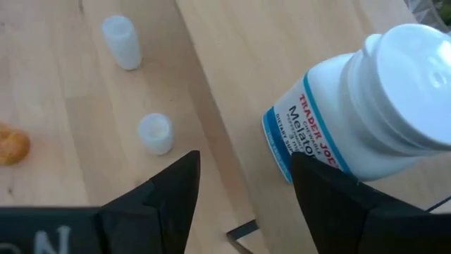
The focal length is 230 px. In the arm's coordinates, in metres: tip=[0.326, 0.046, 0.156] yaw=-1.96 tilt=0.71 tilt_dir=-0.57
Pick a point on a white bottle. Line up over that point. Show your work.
White bottle: pixel (366, 113)
Going straight down, the gripper lands at: (236, 173)
Gap right in the image ≈ 0.032 m
Gap up in the image ≈ 0.012 m
Image right, in the arm's axes = (cos(yaw), sin(yaw)) = (cos(-1.96), sin(-1.96)) = (-0.379, -0.925)
Image up, in the arm's axes = (-sin(yaw), cos(yaw)) = (0.925, -0.379)
Move = gap right × image right + gap up × image up = 0.032 × (-0.379, -0.925) + 0.012 × (0.925, -0.379) = (-0.001, -0.034) m
Goal = tip + move = (0.326, 0.046) + (-0.001, -0.034) = (0.325, 0.012) m
Length of the move = √((-0.001)² + (-0.034)²) = 0.034 m
Lined up already (within 0.02 m)? 0.034 ≥ 0.02, so no
